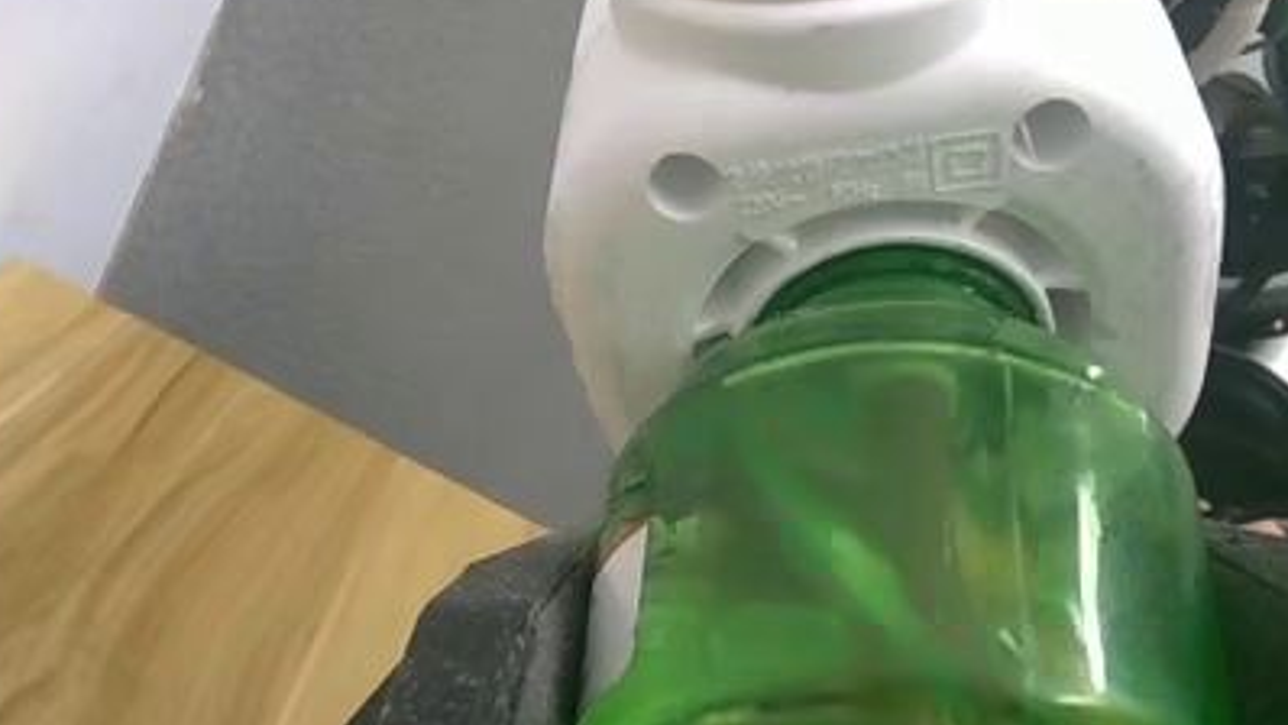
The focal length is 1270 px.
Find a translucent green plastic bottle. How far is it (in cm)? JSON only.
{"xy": [904, 678], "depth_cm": 6.9}
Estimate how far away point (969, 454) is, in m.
0.078
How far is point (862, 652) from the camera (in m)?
0.070
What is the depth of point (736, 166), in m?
0.088
